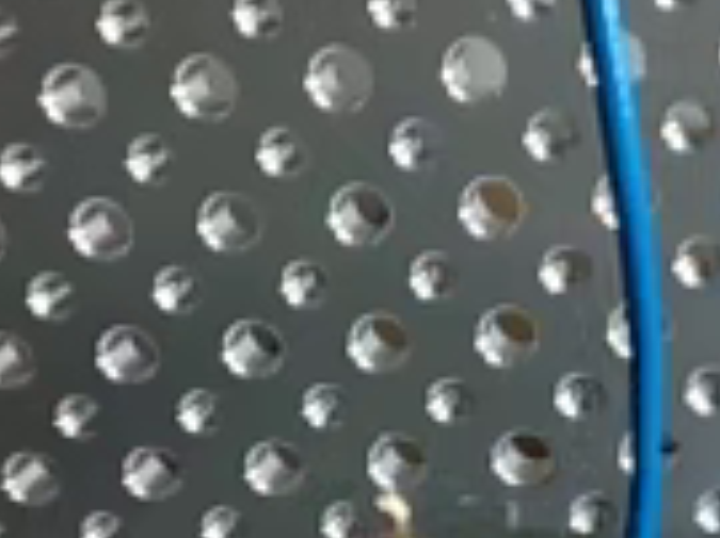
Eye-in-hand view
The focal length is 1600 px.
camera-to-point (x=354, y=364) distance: 250 mm.
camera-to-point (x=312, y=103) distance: 241 mm.
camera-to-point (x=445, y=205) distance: 239 mm.
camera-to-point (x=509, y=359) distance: 245 mm.
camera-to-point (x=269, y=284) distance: 251 mm.
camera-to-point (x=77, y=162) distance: 253 mm.
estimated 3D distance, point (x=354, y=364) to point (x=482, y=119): 44 mm.
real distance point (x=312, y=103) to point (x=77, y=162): 38 mm.
